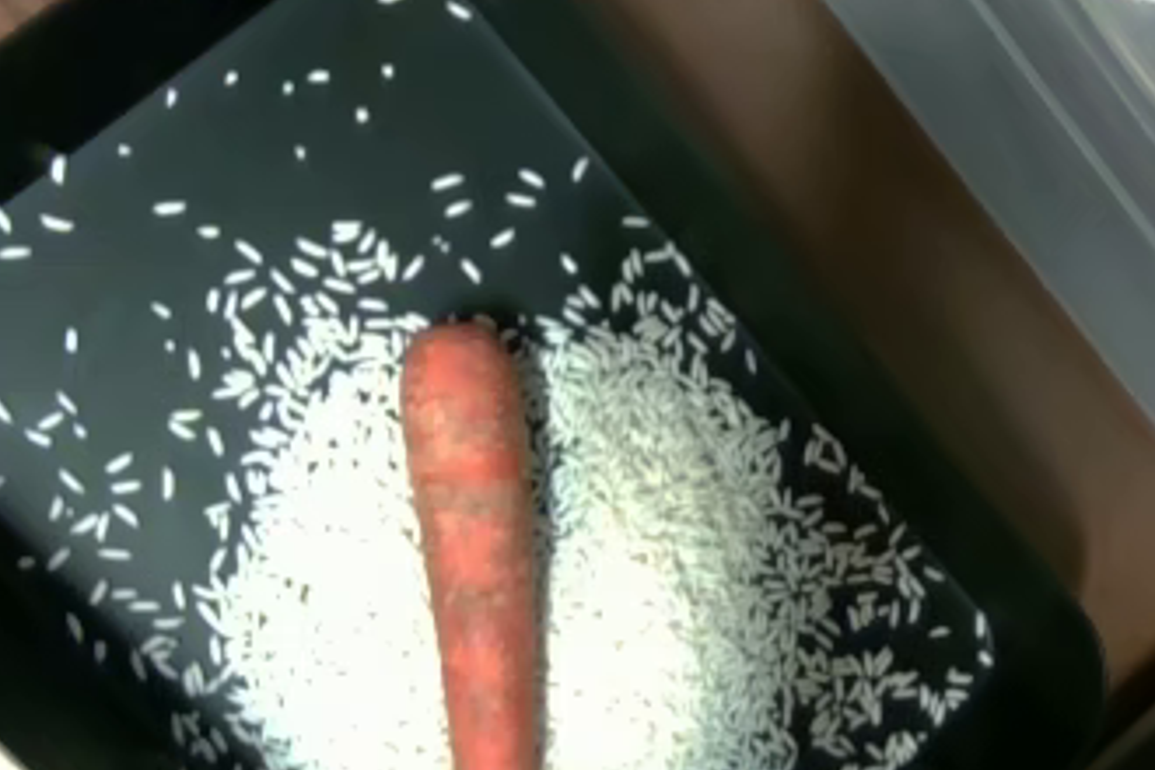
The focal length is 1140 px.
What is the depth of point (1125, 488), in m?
0.321
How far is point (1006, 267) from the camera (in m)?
0.313
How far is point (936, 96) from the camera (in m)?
0.288
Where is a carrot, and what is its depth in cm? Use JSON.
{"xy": [460, 386], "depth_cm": 25.3}
